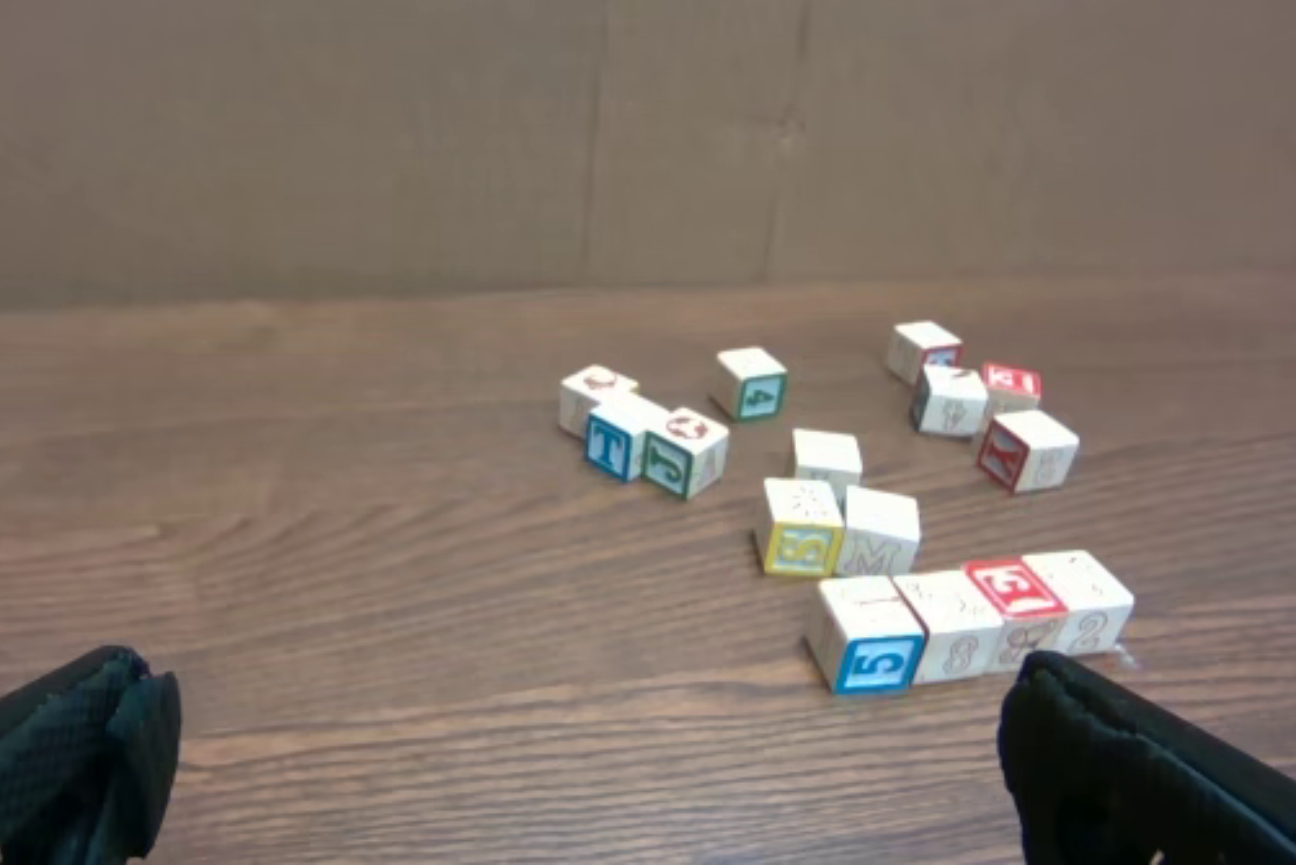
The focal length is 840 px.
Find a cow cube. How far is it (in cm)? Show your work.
Location: (863, 636)
Edges: (806, 636), (922, 636)
Apparent size = 922 - 806 = 116 px
True size ~ 4.2 cm
Distance = focal length * true size / apparent size = 840 * 4.2 / 116 = 30.4 cm
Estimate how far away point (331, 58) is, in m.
0.54
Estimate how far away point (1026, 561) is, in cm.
33.8
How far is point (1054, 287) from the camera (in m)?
0.68
